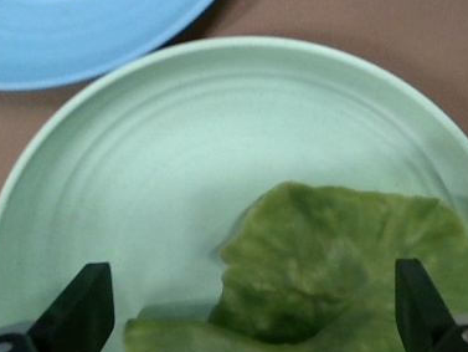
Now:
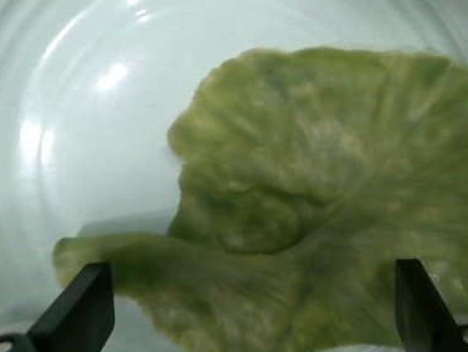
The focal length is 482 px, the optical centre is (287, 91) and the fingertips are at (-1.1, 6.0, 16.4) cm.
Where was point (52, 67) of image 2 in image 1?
[127, 184]
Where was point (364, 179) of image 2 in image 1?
[368, 285]
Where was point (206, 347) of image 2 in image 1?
out of view
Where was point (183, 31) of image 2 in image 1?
[231, 162]
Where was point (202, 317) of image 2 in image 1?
out of view
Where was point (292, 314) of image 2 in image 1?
out of view
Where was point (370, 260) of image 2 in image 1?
[369, 347]
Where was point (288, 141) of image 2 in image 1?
[310, 253]
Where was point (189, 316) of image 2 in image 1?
out of view
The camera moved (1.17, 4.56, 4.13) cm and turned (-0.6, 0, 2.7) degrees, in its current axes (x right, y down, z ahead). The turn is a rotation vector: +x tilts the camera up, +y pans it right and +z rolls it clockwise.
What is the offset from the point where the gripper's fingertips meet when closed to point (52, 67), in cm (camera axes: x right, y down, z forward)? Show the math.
In image 1: (127, 184)
Lens distortion: small
Without the rotation = (127, 184) rotated by (0.6, 0, -2.7) degrees = (132, 186)
Disparity in y = 186 - 67 = 119 px
Pixels from centre = 186 - 91 = 95 px
Depth = (focal length × move down - pixels from centre × move ahead) / disparity = (482 × 4.56 - 95 × 4.13) / 119 = (2197.92 - 392.35) / 119 = 1805.57 / 119 = 15.2 cm
Right of the camera = (x - centre x) × depth / focal length = (52 - 287) × 15.2 / 482 = -7.4 cm
Down from the camera = (y - centre y) × depth / focal length = (67 - 91) × 15.2 / 482 = -0.8 cm
From the fingertips = (right, down, depth) - fingertips = (-7.4, -0.8, 15.2) - (-1.1, 6.0, 16.4) = (-6.3, -6.8, -1.2) cm
Would closing now pinch that exact spot? no
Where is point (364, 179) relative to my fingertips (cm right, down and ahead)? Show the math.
In image 1: (368, 285)
Lens distortion: small
Without the rotation = (368, 285) rotated by (0.6, 0, -2.7) degrees = (377, 275)
Disparity in y = 275 - 179 = 96 px
Pixels from centre = 275 - 91 = 184 px
Depth = (focal length × move down - pixels from centre × move ahead) / disparity = (482 × 4.56 - 184 × 4.13) / 96 = (2197.92 - 759.92) / 96 = 1438 / 96 = 15.0 cm
Right of the camera = (x - centre x) × depth / focal length = (364 - 287) × 15.0 / 482 = 2.4 cm
Down from the camera = (y - centre y) × depth / focal length = (179 - 91) × 15.0 / 482 = 2.7 cm
From the fingertips = (right, down, depth) - fingertips = (2.4, 2.7, 15.0) - (-1.1, 6.0, 16.4) = (3.5, -3.3, -1.4) cm
Would closing now pinch that exact spot? no
